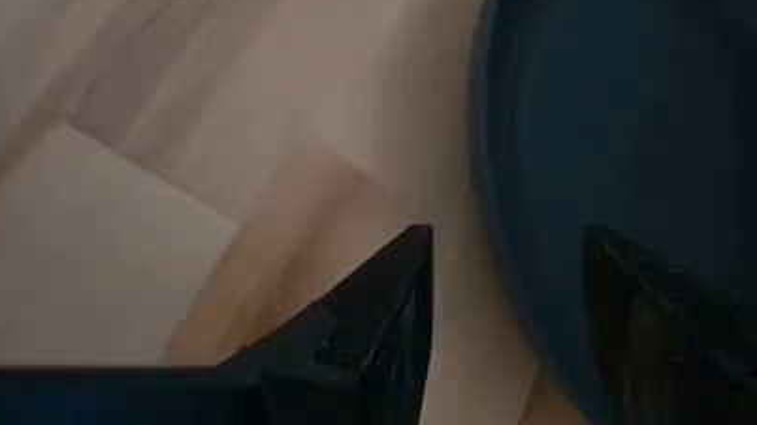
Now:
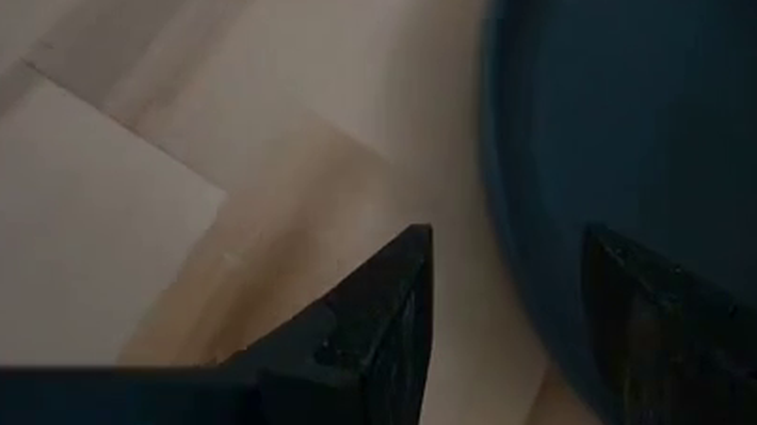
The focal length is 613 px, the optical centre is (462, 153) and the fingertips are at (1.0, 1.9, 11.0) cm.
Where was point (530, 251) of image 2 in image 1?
[518, 262]
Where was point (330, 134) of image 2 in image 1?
[329, 159]
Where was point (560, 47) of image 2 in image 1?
[540, 70]
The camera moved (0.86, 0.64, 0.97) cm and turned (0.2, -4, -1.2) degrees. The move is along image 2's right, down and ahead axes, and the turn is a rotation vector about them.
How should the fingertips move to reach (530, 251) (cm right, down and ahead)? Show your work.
Match in image 1: (518, 262)
Lens distortion: small
Corrected for the turn = (518, 262) rotated by (-0.2, 4, 1.2) degrees = (559, 267)
Parallax in x = 559 − 530 = 29 px
Pixels from centre = 559 − 462 = 97 px
Depth = (focal length × move right − pixels from centre × move ahead) / parallax = (613 × 0.86 − 97 × 0.97) / 29 = (527.18 − 94.09) / 29 = 433.09 / 29 = 14.9 cm
Right of the camera = (x − centre x) × depth / focal length = (530 − 462) × 14.9 / 613 = 1.7 cm
Down from the camera = (y − centre y) × depth / focal length = (251 − 153) × 14.9 / 613 = 2.4 cm
Offset = (right, down, depth) − fingertips = (1.7, 2.4, 14.9) − (1.0, 1.9, 11.0) = (0.7, 0.5, 3.9) cm
Would the fingertips close on that exact spot? no
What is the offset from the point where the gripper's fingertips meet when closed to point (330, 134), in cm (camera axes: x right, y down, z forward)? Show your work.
Match in image 1: (329, 159)
Lens distortion: small
Corrected for the turn = (329, 159) rotated by (-0.2, 4, 1.2) degrees = (373, 159)
Parallax in x = 373 − 330 = 43 px
Pixels from centre = 373 − 462 = -89 px
Depth = (focal length × move right − pixels from centre × move ahead) / parallax = (613 × 0.86 − (-89) × 0.97) / 43 = (527.18 − (-86.33)) / 43 = 613.51 / 43 = 14.3 cm
Right of the camera = (x − centre x) × depth / focal length = (330 − 462) × 14.3 / 613 = -3.1 cm
Down from the camera = (y − centre y) × depth / focal length = (134 − 153) × 14.3 / 613 = -0.4 cm
Offset = (right, down, depth) − fingertips = (-3.1, -0.4, 14.3) − (1.0, 1.9, 11.0) = (-4.1, -2.3, 3.3) cm
Would the fingertips close on that exact spot? no
